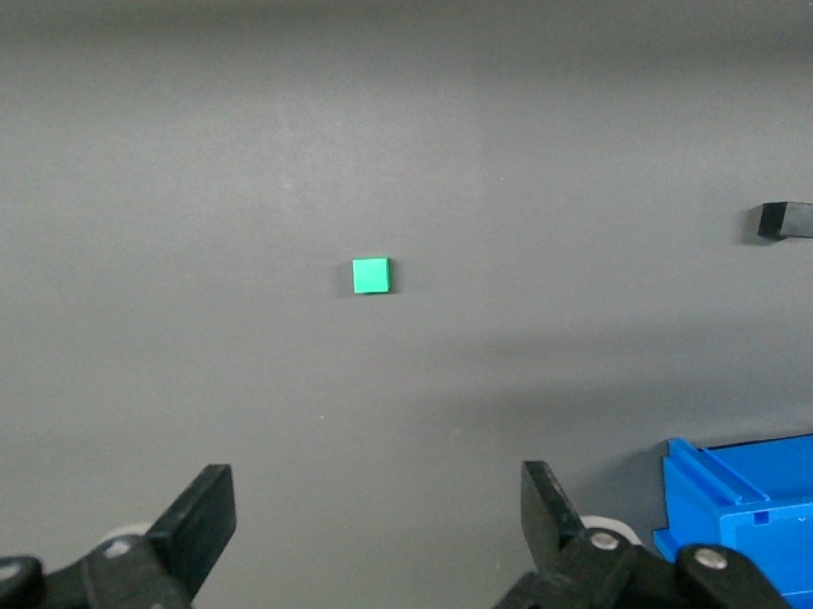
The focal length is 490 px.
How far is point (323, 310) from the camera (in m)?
0.563
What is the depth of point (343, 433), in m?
0.581
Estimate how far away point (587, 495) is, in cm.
58.6
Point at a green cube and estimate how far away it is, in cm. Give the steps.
Position in the image: (371, 272)
Opposite edges: (353, 275), (389, 275)
Apparent span = 389 − 353 = 36 px
Physical span ≈ 3.9 cm
Distance = focal length × physical span ÷ apparent span = 490 × 3.9 ÷ 36 = 53.1 cm
